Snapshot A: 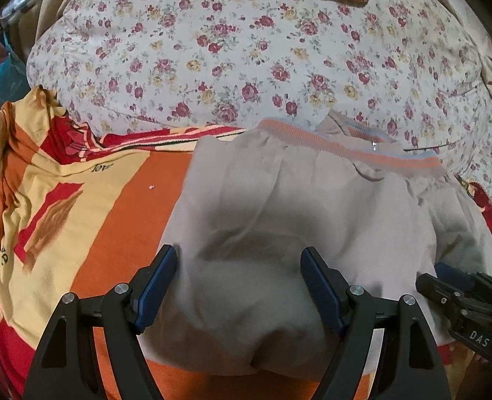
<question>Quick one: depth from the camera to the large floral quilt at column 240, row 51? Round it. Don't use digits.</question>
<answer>Twenty-six centimetres.</answer>
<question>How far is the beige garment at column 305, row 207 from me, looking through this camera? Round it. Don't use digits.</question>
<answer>Fourteen centimetres.</answer>
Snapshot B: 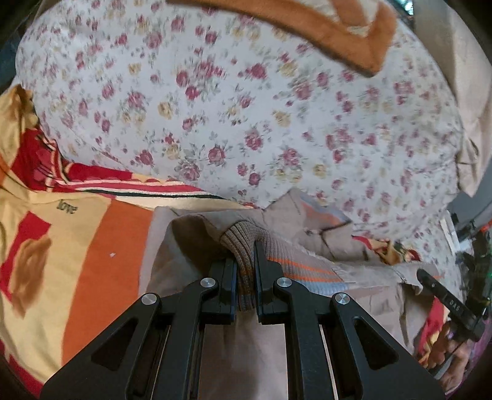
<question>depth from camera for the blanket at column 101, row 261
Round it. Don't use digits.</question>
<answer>Eighteen centimetres.</answer>
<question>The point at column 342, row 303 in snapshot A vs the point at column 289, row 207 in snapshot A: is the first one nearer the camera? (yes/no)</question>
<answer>Yes.</answer>
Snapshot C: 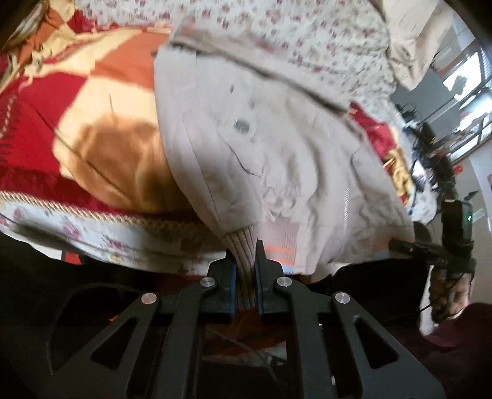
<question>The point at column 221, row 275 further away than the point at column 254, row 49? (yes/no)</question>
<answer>No.</answer>
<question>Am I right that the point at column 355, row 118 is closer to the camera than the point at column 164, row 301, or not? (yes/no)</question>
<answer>No.</answer>
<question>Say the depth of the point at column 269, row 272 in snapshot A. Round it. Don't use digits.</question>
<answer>Eleven centimetres.</answer>
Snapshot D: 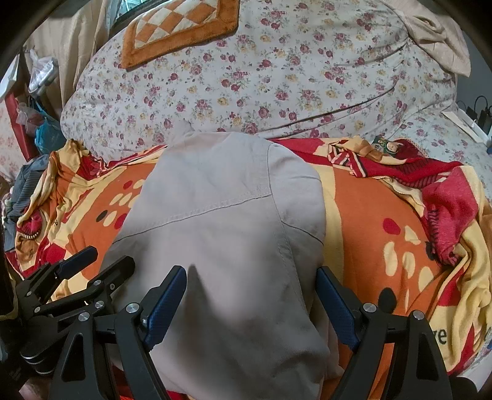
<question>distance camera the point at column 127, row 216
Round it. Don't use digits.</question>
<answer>Nineteen centimetres.</answer>
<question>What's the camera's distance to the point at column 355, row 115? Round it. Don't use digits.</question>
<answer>Thirty-five centimetres.</answer>
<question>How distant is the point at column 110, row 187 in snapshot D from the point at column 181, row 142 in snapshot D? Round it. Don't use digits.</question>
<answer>Thirty centimetres.</answer>
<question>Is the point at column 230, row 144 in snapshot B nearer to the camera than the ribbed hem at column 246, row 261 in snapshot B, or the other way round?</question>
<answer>The ribbed hem at column 246, row 261 in snapshot B.</answer>
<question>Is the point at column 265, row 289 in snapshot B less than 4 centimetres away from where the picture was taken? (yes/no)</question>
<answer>No.</answer>
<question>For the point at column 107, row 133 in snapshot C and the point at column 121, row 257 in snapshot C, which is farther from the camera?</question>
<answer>The point at column 121, row 257 in snapshot C.</answer>
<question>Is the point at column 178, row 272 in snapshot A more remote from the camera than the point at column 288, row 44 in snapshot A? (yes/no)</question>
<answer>No.</answer>
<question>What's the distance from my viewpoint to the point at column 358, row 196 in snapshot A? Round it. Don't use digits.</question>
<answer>Fifteen centimetres.</answer>
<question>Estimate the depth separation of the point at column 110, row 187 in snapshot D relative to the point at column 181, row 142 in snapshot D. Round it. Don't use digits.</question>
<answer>Fifteen centimetres.</answer>
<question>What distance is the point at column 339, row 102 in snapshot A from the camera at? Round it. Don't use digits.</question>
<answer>Twenty-seven centimetres.</answer>
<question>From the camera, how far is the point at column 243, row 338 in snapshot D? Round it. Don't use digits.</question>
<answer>Nine centimetres.</answer>
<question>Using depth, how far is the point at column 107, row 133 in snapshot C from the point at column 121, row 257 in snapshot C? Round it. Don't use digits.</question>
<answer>Fourteen centimetres.</answer>
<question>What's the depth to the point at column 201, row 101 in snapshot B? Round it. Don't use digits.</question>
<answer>Twenty-four centimetres.</answer>
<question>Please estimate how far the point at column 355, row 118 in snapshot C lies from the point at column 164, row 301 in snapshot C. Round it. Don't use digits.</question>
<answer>Sixty-nine centimetres.</answer>
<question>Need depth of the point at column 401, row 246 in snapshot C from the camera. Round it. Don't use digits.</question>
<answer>Nineteen centimetres.</answer>
